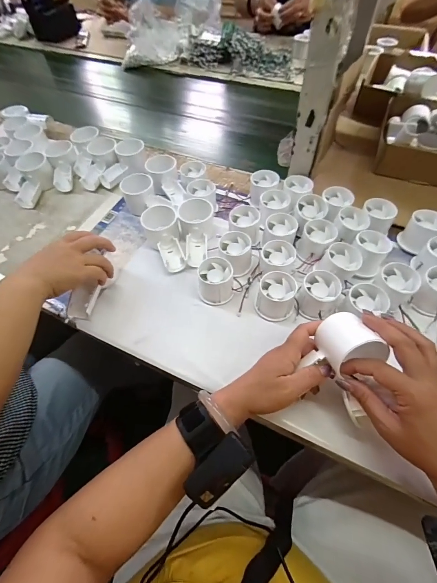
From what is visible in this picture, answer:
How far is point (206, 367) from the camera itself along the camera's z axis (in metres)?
0.39

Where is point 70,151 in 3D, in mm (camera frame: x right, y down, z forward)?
(-313, -297, 612)

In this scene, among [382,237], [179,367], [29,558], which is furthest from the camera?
[382,237]

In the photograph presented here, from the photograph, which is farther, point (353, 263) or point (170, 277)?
point (170, 277)

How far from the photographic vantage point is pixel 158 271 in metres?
0.48

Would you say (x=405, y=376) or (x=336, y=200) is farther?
(x=336, y=200)

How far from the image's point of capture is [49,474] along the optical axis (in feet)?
1.71

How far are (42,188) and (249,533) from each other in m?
0.69

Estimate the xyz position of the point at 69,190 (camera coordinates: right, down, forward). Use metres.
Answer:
(-0.306, -0.208, 0.596)

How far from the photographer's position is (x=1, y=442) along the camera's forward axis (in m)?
0.45

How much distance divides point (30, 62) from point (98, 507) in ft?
6.23

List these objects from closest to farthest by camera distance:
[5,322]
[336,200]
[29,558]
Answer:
[29,558] → [5,322] → [336,200]

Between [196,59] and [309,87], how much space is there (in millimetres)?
705

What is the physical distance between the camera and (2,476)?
456mm

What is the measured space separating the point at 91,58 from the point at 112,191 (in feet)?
2.79

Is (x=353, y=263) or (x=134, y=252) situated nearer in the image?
(x=353, y=263)

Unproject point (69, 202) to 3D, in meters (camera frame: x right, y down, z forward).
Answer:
(-0.297, -0.179, 0.578)

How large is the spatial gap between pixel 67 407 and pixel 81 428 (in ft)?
0.18

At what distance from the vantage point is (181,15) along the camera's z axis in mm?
1013

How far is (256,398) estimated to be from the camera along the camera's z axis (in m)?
0.31

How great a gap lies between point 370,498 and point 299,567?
14.0 centimetres

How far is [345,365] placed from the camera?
0.993 ft

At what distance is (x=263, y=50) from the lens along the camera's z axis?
3.010 feet
